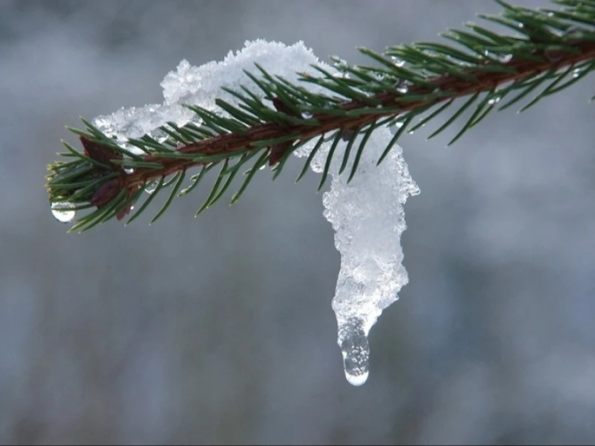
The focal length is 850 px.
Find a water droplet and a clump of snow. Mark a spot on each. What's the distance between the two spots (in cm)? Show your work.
Water droplet: pixel (355, 351), depth ≈ 18.8 cm
Clump of snow: pixel (343, 202), depth ≈ 17.2 cm
Offset across the image ≈ 3.3 cm
Depth offset = 18.8 - 17.2 = 1.6 cm
Distance = sqrt(offset across the image^2 + depth offset^2) = sqrt(3.3^2 + 1.6^2) = 3.7 cm
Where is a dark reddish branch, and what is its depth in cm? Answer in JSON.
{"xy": [353, 123], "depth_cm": 14.8}
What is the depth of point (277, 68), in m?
0.161
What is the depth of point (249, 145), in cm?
14.7
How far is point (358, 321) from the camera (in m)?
0.183
